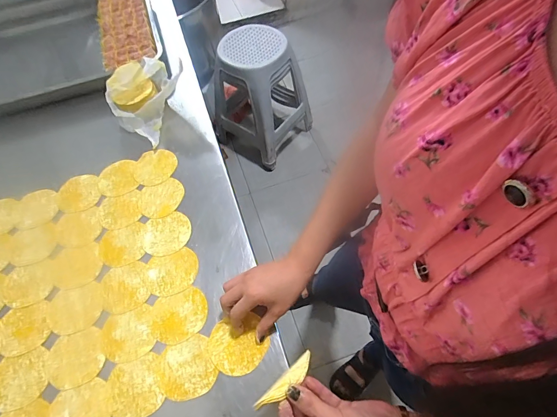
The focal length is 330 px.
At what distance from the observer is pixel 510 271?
17.7 centimetres

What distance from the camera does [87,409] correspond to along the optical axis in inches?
17.02

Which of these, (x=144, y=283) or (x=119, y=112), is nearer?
(x=144, y=283)

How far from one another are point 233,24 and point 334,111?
2.998ft

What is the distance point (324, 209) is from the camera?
436mm

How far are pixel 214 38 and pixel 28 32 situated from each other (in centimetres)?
78.6

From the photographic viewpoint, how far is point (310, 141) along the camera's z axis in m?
1.601

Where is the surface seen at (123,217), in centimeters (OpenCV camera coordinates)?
(-27.3, 1.6, 57.9)

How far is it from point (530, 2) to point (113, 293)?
0.565 meters

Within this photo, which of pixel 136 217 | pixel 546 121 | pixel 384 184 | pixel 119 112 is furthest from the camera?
pixel 119 112

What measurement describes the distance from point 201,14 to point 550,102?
1406 millimetres

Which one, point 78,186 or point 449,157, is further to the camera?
point 78,186

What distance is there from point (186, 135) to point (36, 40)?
0.588m

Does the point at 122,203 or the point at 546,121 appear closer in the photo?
the point at 546,121

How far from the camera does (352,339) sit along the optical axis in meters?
1.188

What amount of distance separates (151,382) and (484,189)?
1.496ft

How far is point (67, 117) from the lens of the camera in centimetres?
72.6

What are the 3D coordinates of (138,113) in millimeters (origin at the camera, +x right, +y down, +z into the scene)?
(-280, -190, 658)

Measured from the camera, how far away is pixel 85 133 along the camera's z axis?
0.726 metres

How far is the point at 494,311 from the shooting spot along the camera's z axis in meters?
0.187

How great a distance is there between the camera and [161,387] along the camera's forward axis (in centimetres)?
43.8

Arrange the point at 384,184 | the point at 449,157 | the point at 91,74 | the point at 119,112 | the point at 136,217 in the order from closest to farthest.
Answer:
the point at 449,157 → the point at 384,184 → the point at 136,217 → the point at 119,112 → the point at 91,74

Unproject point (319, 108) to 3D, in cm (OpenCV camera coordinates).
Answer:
(20.4, -50.3, 165.3)
